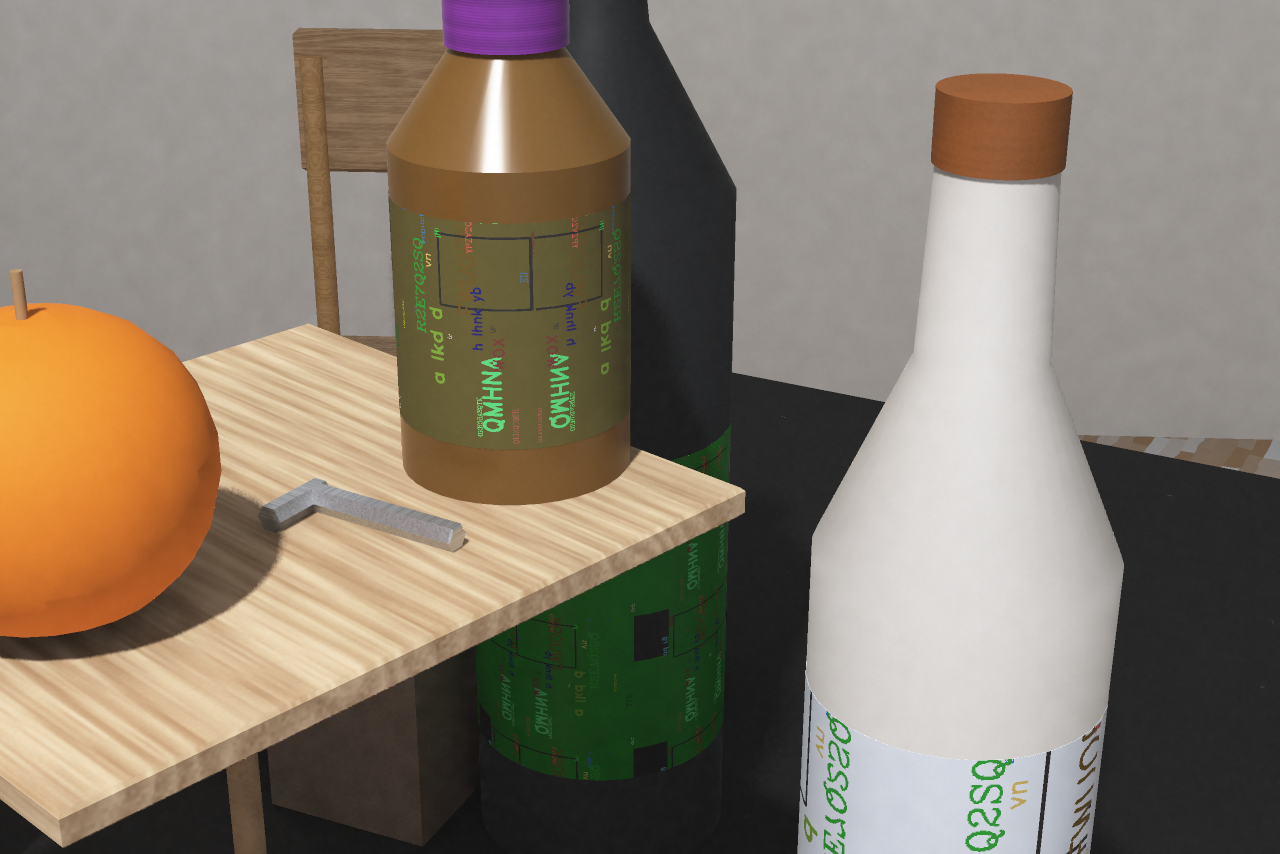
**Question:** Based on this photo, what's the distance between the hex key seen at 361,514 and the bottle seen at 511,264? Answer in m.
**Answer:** 0.070

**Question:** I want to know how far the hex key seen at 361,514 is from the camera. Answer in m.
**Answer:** 0.436

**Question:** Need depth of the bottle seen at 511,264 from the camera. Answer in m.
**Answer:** 0.426

